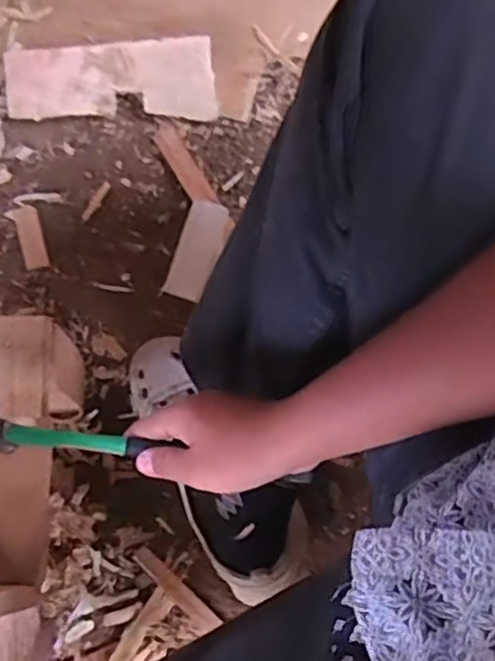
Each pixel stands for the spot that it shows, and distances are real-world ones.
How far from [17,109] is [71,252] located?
0.593 feet

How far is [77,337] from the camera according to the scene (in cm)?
77.9

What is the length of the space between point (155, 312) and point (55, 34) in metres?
0.358

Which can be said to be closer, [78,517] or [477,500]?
[477,500]

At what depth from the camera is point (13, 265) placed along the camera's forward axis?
82.0cm

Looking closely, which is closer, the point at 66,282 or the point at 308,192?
the point at 308,192

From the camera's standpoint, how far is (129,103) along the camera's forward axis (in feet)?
2.790

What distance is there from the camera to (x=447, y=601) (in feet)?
1.035

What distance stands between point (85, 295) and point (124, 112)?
0.221 m

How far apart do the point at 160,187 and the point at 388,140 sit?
43.8cm

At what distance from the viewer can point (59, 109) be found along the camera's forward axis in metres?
0.852

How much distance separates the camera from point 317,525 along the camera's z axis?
2.340ft

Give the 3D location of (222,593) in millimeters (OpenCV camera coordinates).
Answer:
(-25, 266, 681)

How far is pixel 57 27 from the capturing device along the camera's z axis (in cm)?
88.2

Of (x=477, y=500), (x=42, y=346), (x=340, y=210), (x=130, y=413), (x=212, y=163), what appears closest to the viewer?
(x=477, y=500)

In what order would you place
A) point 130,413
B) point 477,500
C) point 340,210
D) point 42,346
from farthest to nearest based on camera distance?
point 130,413, point 42,346, point 340,210, point 477,500

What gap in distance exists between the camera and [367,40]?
42.4cm

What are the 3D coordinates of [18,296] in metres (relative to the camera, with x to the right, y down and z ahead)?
(-0.257, -0.035, 0.806)

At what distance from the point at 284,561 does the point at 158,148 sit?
19.40 inches

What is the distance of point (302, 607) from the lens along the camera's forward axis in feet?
1.414

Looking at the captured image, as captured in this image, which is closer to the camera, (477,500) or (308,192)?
(477,500)

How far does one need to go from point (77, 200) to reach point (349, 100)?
18.64 inches

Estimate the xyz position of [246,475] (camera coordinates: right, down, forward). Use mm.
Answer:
(-1, 96, 457)
